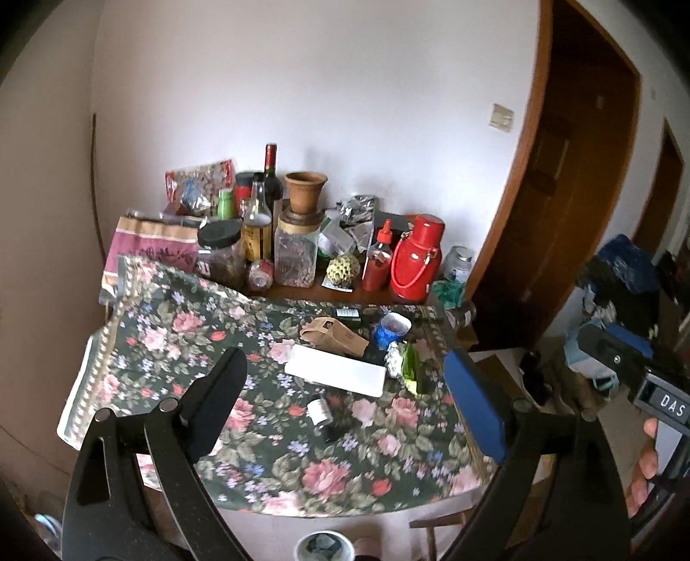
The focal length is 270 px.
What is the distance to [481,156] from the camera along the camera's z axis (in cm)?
73.4

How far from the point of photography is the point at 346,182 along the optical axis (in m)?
0.779

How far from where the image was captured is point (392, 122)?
67.0 centimetres

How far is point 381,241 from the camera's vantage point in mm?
565

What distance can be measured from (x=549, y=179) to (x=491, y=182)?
0.900 m

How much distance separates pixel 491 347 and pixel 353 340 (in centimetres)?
148.1

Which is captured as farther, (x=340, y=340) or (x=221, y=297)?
(x=221, y=297)

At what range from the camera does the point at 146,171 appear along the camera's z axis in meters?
0.650

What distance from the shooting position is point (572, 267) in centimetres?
113.7

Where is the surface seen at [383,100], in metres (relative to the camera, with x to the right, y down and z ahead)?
(0.106, -0.502, 0.628)

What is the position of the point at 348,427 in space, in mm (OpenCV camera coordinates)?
(4, 221, 349)

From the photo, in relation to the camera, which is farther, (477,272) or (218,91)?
(477,272)

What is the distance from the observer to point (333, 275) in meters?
0.589

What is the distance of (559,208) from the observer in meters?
1.184

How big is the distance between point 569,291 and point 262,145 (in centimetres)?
171.7

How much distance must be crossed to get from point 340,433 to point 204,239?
0.409 metres

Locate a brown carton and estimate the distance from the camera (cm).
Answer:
(334, 336), 44.9 cm

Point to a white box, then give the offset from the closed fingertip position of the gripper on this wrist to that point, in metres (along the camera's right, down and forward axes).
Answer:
(335, 370), offset (-0.016, 0.110, 0.269)

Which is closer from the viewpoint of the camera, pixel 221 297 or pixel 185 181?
pixel 221 297
